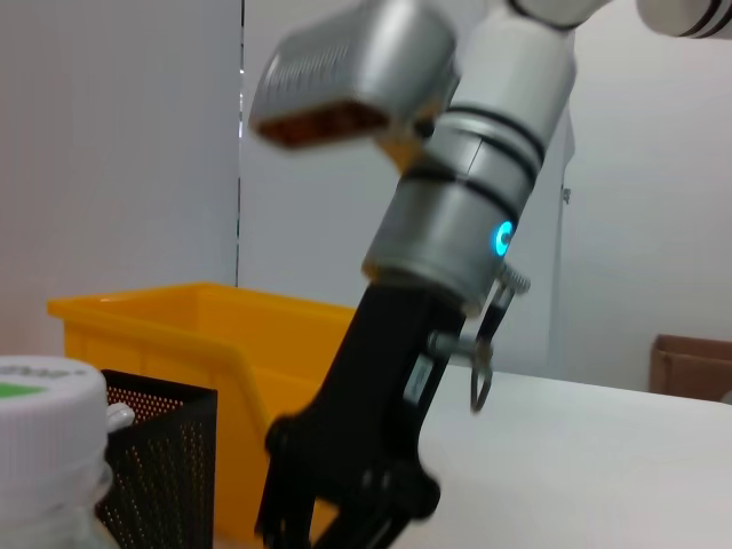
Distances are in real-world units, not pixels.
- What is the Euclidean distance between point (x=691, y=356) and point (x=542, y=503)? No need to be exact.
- 205 cm
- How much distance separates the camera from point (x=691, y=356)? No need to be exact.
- 229 cm
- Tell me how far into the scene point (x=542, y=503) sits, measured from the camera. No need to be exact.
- 48 cm
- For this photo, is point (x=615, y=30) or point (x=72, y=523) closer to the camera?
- point (x=72, y=523)
